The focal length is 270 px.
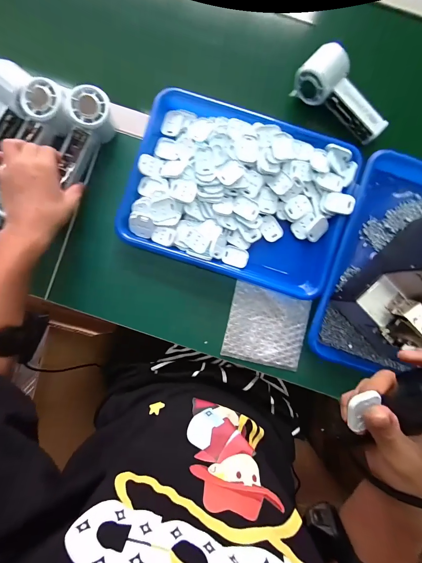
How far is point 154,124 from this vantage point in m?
0.409

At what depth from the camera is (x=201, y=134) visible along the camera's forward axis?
41.2 cm

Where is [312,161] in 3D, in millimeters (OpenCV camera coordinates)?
(154, -183, 404)

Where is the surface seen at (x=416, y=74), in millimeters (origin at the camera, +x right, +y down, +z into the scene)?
(612, -616, 792)

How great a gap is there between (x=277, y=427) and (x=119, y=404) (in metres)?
0.268

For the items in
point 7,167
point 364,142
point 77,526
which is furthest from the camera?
point 364,142

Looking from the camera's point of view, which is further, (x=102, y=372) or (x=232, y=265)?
(x=102, y=372)

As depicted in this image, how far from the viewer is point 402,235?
0.409 m

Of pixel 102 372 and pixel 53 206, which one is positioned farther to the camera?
pixel 102 372

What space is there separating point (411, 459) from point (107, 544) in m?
0.252

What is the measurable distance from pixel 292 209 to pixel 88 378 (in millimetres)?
462

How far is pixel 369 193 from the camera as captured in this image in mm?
418

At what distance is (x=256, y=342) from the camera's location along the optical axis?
0.426m

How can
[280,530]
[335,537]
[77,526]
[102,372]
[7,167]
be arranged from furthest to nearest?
[102,372] > [7,167] > [335,537] > [280,530] > [77,526]

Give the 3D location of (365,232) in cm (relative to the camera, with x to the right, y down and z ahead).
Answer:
(24.7, -7.8, 42.6)

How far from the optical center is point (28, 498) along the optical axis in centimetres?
21.1

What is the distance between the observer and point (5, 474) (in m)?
0.213

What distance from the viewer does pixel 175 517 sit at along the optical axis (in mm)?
245

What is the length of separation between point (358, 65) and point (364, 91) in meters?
0.082

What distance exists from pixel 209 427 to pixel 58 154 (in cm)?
43.8

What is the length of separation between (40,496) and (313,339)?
1.178 ft

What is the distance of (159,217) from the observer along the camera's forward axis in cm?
40.6

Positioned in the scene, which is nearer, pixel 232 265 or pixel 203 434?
pixel 203 434
